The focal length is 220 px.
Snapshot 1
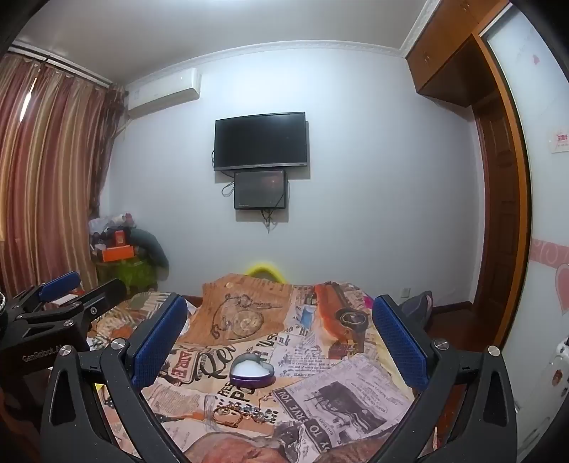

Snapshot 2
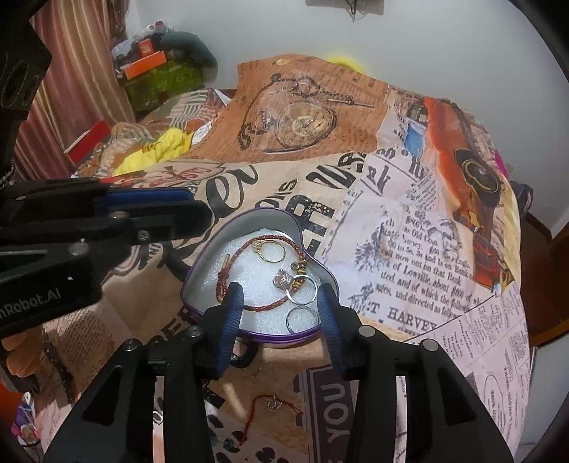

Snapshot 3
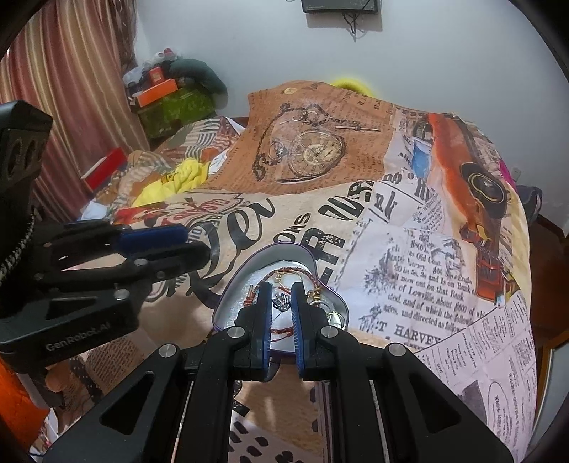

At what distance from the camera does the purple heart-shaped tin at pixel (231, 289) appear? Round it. Roughly 0.2 metres.
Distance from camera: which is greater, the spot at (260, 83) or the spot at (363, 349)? My answer is the spot at (260, 83).
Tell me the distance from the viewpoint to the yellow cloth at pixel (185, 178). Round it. About 0.5 metres.
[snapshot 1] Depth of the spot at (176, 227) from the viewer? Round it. 1.8 metres, roughly.
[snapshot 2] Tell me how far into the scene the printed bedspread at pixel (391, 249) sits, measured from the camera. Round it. Somewhere near 0.2 metres.
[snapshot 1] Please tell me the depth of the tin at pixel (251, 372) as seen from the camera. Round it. The depth is 0.4 metres.
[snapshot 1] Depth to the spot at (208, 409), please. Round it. The spot at (208, 409) sits about 0.3 metres away.
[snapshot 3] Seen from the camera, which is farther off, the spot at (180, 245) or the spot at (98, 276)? I think the spot at (180, 245).
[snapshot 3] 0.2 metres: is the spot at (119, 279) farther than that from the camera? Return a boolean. False
